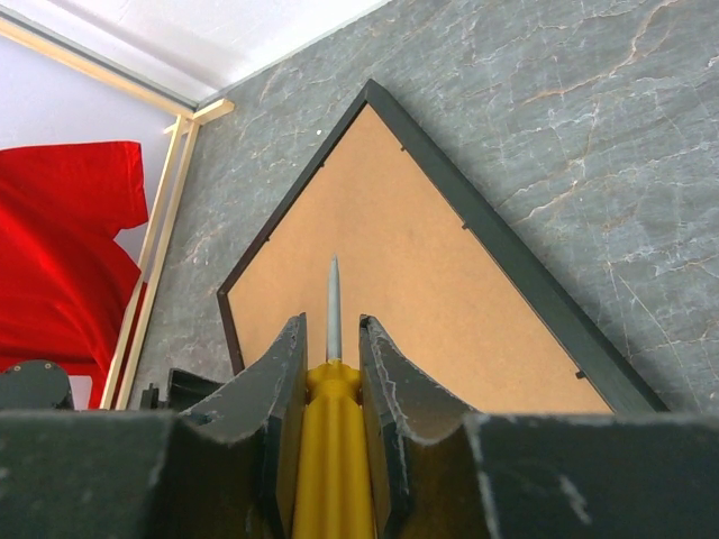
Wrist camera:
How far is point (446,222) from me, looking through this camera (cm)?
Approximately 40.0 cm
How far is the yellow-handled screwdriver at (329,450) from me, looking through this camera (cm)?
Approximately 9.6 cm
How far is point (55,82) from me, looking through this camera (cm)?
Approximately 86.1 cm
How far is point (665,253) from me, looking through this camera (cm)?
Approximately 29.5 cm
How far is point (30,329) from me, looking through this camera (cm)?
Approximately 79.3 cm
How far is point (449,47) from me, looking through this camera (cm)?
Approximately 47.5 cm
